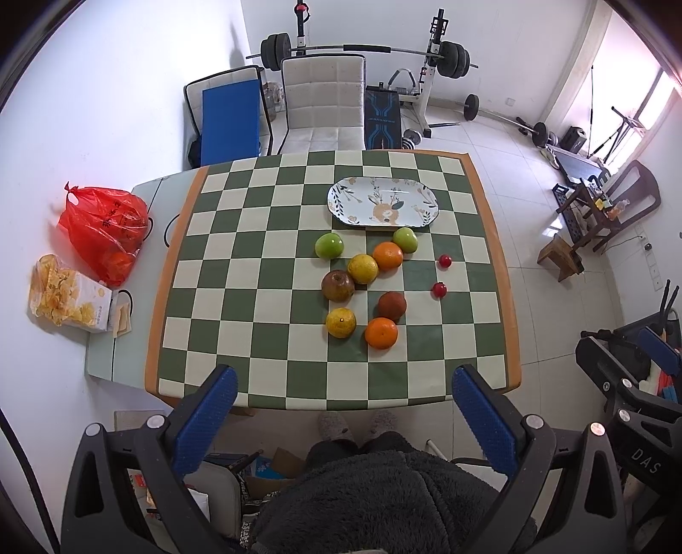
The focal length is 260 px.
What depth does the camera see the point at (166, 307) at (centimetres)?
53.0 cm
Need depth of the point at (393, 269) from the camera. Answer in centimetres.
56.6 cm
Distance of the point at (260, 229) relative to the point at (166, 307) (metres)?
0.306 m
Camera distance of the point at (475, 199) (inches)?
25.4 in
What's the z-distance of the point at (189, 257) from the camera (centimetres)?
57.9 cm
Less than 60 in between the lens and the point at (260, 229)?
yes
